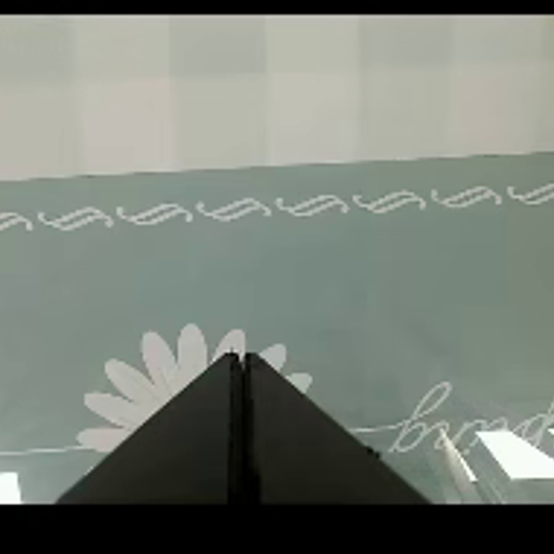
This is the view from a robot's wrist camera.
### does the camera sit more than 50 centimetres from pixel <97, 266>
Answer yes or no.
no

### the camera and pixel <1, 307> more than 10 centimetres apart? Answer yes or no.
yes

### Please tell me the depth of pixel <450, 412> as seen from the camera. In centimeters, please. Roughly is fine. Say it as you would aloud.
thirty-six centimetres

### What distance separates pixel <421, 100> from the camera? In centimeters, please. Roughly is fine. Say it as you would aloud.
thirty-one centimetres

